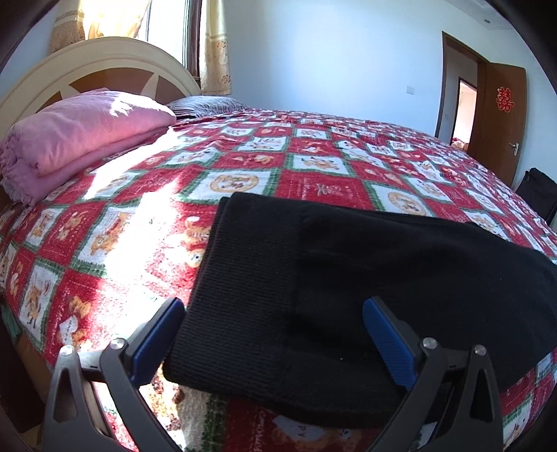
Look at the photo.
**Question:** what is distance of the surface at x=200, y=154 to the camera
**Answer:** 30.8 centimetres.

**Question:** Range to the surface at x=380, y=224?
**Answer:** 13.0 centimetres.

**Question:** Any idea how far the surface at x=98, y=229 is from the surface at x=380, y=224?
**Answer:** 25.0 centimetres.

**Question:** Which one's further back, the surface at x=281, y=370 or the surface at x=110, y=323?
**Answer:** The surface at x=110, y=323.

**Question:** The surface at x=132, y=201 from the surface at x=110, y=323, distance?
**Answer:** 14.1 centimetres.

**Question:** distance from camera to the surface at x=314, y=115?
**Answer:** 101.2 centimetres.

